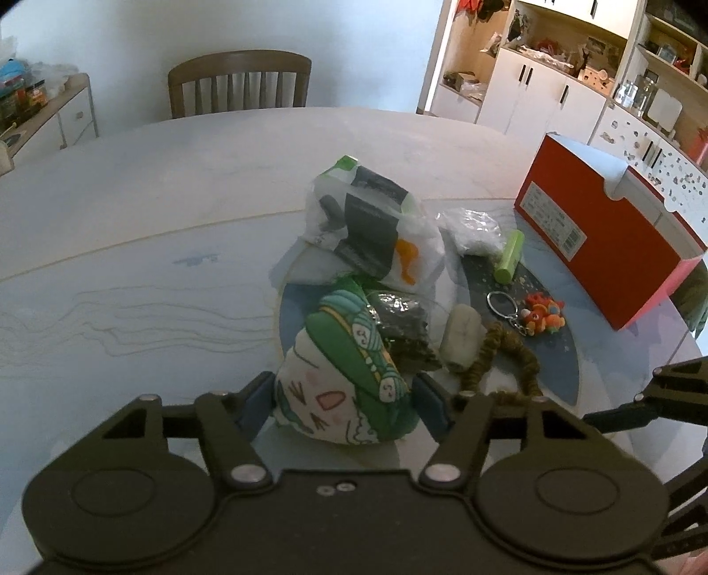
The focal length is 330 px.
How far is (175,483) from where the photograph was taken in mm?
51

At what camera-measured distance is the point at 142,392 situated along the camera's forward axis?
146 millimetres

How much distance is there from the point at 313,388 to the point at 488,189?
332 mm

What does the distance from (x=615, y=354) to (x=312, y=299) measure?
0.262m

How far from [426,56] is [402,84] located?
0.152m

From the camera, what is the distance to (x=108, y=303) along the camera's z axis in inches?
6.88

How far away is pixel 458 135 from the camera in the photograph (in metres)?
0.461

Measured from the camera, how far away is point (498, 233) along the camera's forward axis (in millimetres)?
246

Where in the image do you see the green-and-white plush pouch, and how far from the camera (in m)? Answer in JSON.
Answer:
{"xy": [343, 376], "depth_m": 0.119}

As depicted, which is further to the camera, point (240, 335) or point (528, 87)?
point (528, 87)

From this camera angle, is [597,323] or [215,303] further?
[597,323]

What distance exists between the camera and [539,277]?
0.848 feet

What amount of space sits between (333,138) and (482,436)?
0.377 metres

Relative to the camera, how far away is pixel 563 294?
9.87 inches

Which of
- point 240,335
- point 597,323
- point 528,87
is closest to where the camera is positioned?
point 240,335

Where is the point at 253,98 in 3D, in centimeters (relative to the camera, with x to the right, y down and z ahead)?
(-28.1, -58.7, 80.8)

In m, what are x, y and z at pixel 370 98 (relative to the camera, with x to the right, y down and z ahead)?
(0.073, -0.713, 1.020)

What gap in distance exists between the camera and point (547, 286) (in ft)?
0.831
